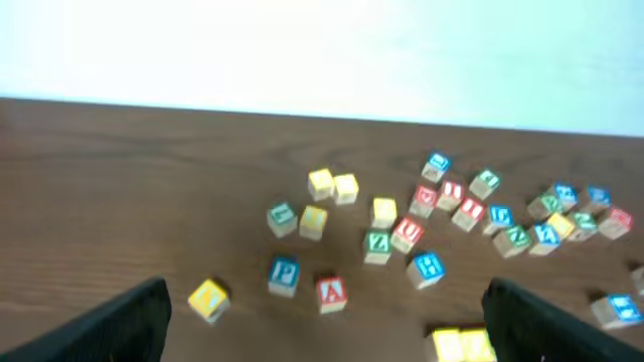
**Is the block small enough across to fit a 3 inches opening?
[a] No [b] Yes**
b

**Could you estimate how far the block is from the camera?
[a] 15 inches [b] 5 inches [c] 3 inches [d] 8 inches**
a

